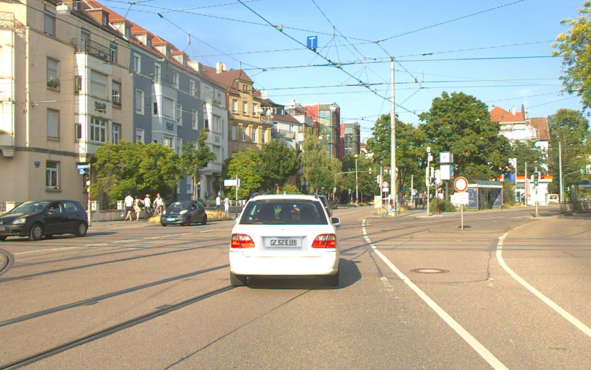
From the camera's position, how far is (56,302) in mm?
9128

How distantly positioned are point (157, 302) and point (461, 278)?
5.44 metres

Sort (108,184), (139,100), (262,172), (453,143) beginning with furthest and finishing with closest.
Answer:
1. (453,143)
2. (262,172)
3. (139,100)
4. (108,184)

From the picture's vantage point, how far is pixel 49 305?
8.89 m

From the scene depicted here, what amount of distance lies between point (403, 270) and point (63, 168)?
1473 inches

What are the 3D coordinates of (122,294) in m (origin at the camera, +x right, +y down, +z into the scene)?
(-2.69, 1.62, 9.90)

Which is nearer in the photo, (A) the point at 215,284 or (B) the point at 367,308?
(B) the point at 367,308

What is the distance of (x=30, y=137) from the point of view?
136 ft

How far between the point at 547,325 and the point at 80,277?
27.1 feet

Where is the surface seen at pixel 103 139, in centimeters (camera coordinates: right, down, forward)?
(-1509, -339, 5027)

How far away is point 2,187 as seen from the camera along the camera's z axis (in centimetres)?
4091

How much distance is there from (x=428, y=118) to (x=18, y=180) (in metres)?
50.0

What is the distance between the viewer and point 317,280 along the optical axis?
9.65 m

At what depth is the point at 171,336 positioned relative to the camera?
22.1 feet

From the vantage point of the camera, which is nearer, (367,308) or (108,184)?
(367,308)

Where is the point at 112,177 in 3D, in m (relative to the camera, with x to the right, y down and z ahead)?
(-14.85, -0.59, 51.78)

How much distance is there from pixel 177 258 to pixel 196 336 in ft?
29.2

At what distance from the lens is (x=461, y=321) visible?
7.54 m

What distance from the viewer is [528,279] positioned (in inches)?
447

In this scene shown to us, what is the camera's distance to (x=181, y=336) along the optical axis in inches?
268

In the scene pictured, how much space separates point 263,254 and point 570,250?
36.0 feet

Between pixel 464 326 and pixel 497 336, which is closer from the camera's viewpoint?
pixel 497 336

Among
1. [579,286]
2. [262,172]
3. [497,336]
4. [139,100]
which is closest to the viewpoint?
[497,336]
